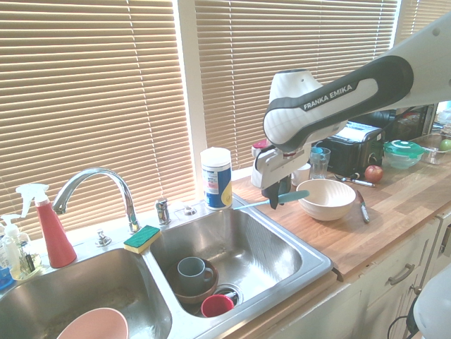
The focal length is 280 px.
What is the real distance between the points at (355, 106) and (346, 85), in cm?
3.4
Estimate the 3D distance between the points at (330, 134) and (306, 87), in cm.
10.6
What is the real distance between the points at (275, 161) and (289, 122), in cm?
17.4
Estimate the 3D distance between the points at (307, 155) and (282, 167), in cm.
10.8
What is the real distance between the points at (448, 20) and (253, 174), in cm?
42.2
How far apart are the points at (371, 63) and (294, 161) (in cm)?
35.2
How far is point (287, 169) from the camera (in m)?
0.704
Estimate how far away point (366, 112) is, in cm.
41.1
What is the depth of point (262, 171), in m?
0.633
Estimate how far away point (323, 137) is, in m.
0.545
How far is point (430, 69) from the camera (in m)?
0.349
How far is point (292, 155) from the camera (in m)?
0.671
